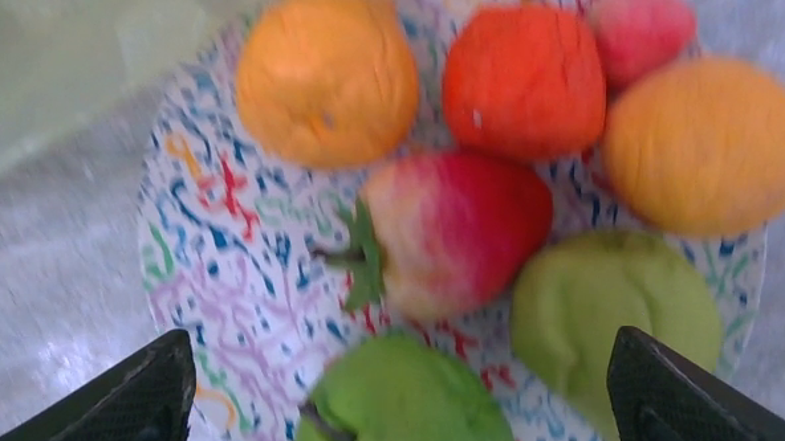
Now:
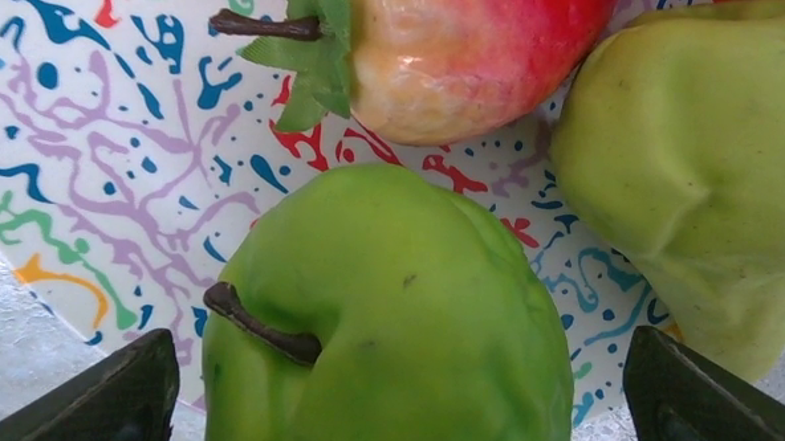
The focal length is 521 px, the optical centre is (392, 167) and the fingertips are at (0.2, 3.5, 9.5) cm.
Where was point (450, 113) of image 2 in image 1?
[433, 306]
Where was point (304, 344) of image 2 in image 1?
[348, 436]
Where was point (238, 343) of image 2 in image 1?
[313, 435]
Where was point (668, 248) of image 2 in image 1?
[569, 391]
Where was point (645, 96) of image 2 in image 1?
[542, 300]
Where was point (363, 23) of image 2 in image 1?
[387, 259]
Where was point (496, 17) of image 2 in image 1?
[454, 261]
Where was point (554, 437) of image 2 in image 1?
out of view
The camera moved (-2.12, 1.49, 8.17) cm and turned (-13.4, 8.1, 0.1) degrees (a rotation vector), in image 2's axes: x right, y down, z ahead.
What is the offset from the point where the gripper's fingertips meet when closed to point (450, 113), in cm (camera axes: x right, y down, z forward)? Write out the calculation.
Same point in image 1: (433, 306)
Lens distortion: small
Without the rotation = (433, 306) rotated by (13.4, -8.1, -0.1) degrees = (359, 181)
Shift in x = 359 - 450 = -91 px
Pixels from centre = 359 - 392 = -33 px
Depth = (focal length · move right - pixels from centre · move ahead) / shift = (521 · (-2.12) - (-33) · 8.17) / (-91) = (-1104.52 - (-269.61)) / (-91) = -834.91 / (-91) = 9.2 cm
Right of the camera = (x - centre x) · depth / focal length = (450 - 392) · 9.2 / 521 = 1.0 cm
Down from the camera = (y - centre y) · depth / focal length = (113 - 167) · 9.2 / 521 = -1.0 cm
Offset = (right, down, depth) - fingertips = (1.0, -1.0, 9.2) - (0.2, 3.5, 9.5) = (0.8, -4.5, -0.3) cm
If I closed now, would that point be between the fingertips? no
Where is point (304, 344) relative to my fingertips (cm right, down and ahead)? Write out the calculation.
Same point in image 1: (348, 436)
Lens distortion: too large to triangulate
Depth ≈ 8.1 cm
Right of the camera = (x - centre x) · depth / focal length = (304 - 392) · 8.1 / 521 = -1.4 cm
Down from the camera = (y - centre y) · depth / focal length = (344 - 167) · 8.1 / 521 = 2.8 cm
Offset = (right, down, depth) - fingertips = (-1.4, 2.8, 8.1) - (0.2, 3.5, 9.5) = (-1.6, -0.7, -1.4) cm
If I closed now, would that point be between the fingertips? maybe
